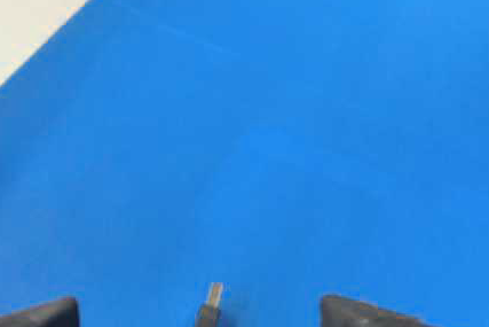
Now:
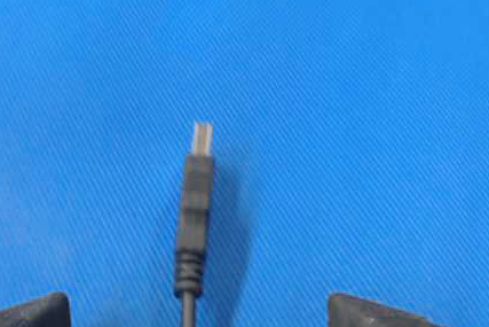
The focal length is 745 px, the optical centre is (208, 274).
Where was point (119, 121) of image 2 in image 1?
[151, 269]
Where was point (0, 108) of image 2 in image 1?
[65, 247]
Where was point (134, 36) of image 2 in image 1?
[170, 206]
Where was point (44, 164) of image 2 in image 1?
[92, 294]
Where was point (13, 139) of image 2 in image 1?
[72, 272]
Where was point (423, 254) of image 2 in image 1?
out of view
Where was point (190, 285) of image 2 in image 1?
out of view
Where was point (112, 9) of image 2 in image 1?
[157, 184]
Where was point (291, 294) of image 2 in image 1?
out of view
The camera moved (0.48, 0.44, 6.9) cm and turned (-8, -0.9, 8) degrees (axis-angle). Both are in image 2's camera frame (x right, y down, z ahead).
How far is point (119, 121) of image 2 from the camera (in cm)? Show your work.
Same point in image 1: (151, 269)
Lens distortion: small
With the camera's turn undone = (151, 269) rotated by (8, 0.9, -8) degrees = (155, 172)
Parallax in y = 172 − 121 = 51 px
Pixels from centre = 172 − 274 = -102 px
Depth = (focal length × move down − pixels from centre × move ahead) / parallax = (745 × 0.44 − (-102) × 6.9) / 51 = (327.8 − (-703.8)) / 51 = 1031.6 / 51 = 20.2 cm
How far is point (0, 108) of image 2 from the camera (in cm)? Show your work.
Same point in image 1: (65, 247)
Lens distortion: small
With the camera's turn undone = (65, 247) rotated by (8, 0.9, -8) degrees = (66, 162)
Parallax in x = 66 − 0 = 66 px
Pixels from centre = 66 − 208 = -142 px
Depth = (focal length × move right − pixels from centre × move ahead) / parallax = (745 × 0.48 − (-142) × 6.9) / 66 = (357.6 − (-979.8)) / 66 = 1337.4 / 66 = 20.3 cm
